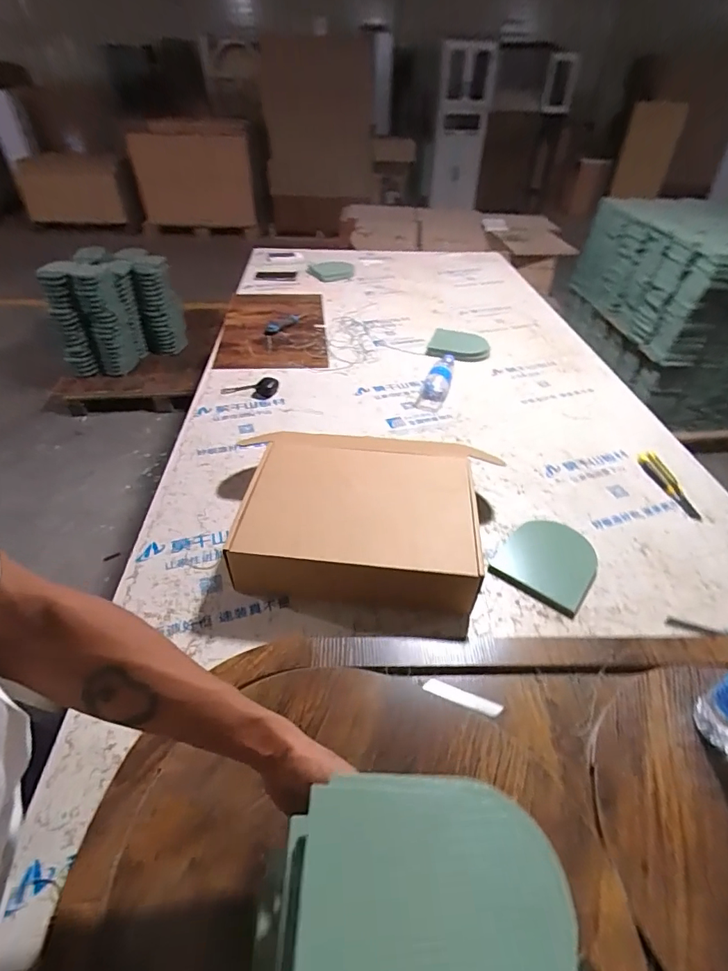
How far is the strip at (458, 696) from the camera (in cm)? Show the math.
Edge pixels: (424, 682), (501, 714)
Physical size parallel to the image plane ≈ 11.2 cm
Size in the image = √((501 − 424)² + (714 − 682)²) = 83 px
Focal length ≈ 470 px
Distance from the camera = focal length × physical size ÷ size in the image = 470 × 11.2 ÷ 83 = 63.4 cm
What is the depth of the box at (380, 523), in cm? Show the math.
Edge pixels: (226, 537), (483, 558)
Physical size parallel to the image plane ≈ 46.2 cm
Size in the image = √((483 − 226)² + (558 − 537)²) = 258 px
Distance from the camera = focal length × physical size ÷ size in the image = 470 × 46.2 ÷ 258 = 84.2 cm
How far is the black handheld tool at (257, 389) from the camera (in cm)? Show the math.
Edge pixels: (222, 393), (275, 378)
Physical size parallel to the image plane ≈ 14.3 cm
Size in the image = √((275 − 222)² + (393 − 378)²) = 55 px
Distance from the camera = focal length × physical size ÷ size in the image = 470 × 14.3 ÷ 55 = 122.2 cm
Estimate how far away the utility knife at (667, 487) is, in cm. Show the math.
Edge pixels: (641, 453), (701, 521)
Physical size parallel to the image plane ≈ 19.0 cm
Size in the image = √((701 − 641)² + (521 − 453)²) = 91 px
Distance from the camera = focal length × physical size ÷ size in the image = 470 × 19.0 ÷ 91 = 98.1 cm
